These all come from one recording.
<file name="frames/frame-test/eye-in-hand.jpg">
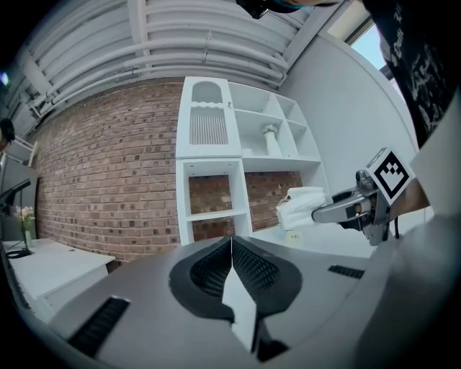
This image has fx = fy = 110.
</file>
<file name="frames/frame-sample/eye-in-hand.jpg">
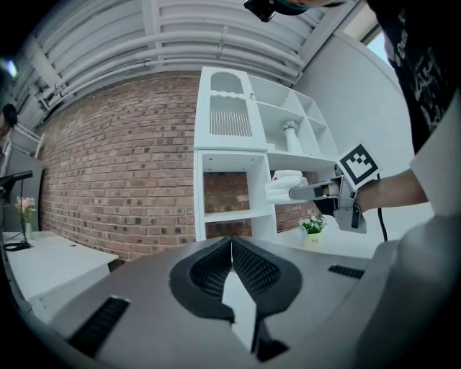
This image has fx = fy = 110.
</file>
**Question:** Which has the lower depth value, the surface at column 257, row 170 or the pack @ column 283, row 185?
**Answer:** The pack @ column 283, row 185.

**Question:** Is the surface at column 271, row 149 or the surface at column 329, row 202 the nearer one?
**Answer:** The surface at column 329, row 202.

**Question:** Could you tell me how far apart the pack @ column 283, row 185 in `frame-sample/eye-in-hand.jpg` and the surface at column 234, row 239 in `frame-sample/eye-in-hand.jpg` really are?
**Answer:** 19.5 centimetres.

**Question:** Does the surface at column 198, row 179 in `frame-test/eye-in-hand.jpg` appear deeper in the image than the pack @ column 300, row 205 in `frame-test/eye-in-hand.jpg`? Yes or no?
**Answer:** Yes.

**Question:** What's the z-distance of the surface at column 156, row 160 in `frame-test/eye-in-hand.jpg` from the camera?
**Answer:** 68.3 centimetres.

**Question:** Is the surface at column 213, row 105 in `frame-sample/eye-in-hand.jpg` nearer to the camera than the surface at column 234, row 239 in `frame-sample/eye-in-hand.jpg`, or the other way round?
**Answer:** The surface at column 234, row 239 in `frame-sample/eye-in-hand.jpg`.

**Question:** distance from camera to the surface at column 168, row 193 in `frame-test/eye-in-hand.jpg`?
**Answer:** 66.3 centimetres.

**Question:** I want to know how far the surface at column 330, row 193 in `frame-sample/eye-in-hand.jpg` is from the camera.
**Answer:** 15.8 centimetres.

